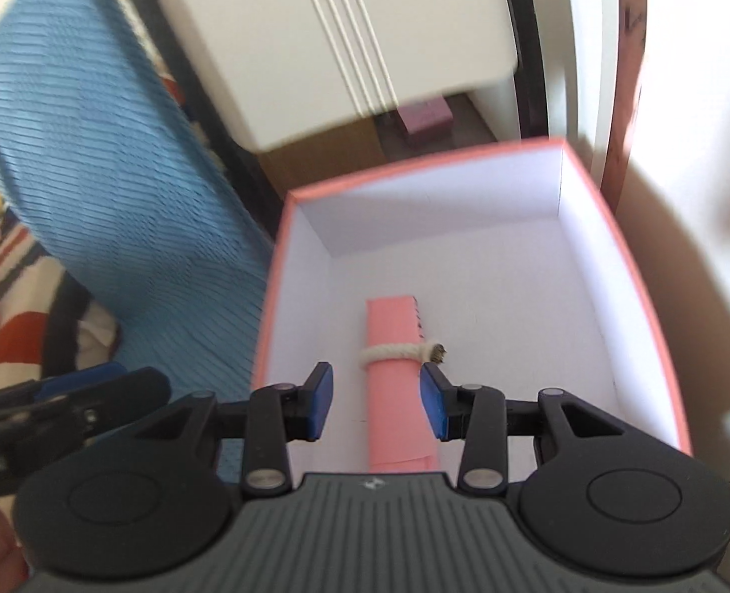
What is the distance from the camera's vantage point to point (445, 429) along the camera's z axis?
0.317ft

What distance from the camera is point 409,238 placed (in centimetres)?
41.5

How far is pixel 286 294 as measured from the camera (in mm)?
329

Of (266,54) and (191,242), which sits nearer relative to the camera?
(266,54)

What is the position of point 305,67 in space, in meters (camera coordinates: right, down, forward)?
(-0.051, -0.190, 0.267)

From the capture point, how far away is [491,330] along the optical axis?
1.121ft

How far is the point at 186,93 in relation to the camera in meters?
0.271

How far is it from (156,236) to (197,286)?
0.099m

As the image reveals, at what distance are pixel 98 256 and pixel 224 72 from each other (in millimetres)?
349

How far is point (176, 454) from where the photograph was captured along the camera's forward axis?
0.062 m

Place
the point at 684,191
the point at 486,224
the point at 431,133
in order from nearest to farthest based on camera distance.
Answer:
the point at 684,191, the point at 486,224, the point at 431,133

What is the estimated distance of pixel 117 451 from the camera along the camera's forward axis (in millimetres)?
59

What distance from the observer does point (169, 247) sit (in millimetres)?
448

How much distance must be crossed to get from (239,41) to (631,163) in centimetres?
40.2

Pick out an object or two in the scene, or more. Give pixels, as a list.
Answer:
- roll (396, 398)
- box (634, 294)

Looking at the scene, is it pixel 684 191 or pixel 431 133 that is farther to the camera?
pixel 431 133

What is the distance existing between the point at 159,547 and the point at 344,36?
1.060 ft

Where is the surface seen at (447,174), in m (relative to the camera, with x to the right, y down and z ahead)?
(0.080, -0.120, 0.346)
